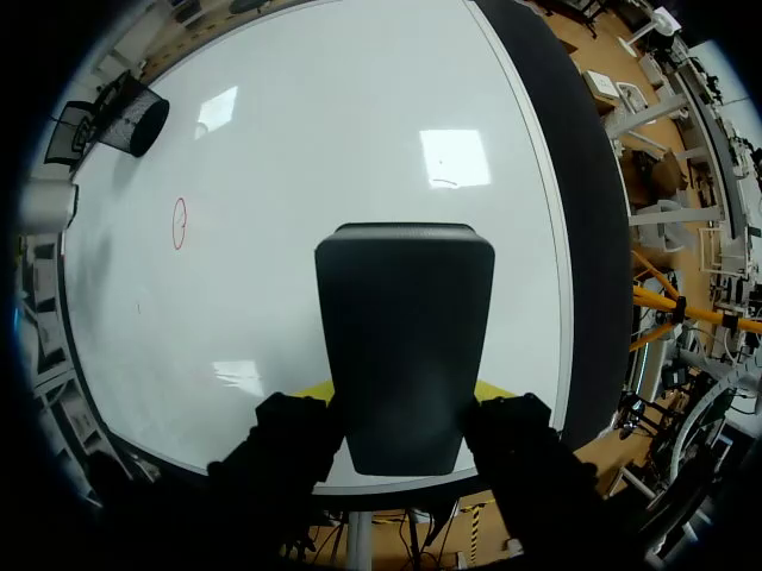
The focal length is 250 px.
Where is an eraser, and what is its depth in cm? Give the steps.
Location: (405, 345)
Edge pixels: (326, 349), (481, 349)
Size in the image = 481 - 326 = 155 px
Physical size: about 4.9 cm
Distance from the camera = focal length * physical size / size in the image = 250 * 4.9 / 155 = 7.9 cm
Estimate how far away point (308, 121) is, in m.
0.162
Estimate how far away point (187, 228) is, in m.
0.164
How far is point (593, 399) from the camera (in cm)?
21.0
